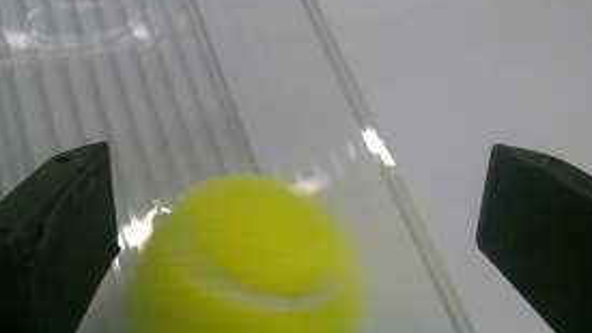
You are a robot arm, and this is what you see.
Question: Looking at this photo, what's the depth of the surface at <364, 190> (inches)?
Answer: 8.7 inches

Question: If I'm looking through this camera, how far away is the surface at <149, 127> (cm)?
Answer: 19.0 centimetres

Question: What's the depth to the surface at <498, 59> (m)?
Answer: 0.298 metres

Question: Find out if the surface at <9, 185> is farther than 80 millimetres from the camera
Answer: yes

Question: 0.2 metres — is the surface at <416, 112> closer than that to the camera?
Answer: no

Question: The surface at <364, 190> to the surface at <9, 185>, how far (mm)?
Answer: 149 millimetres

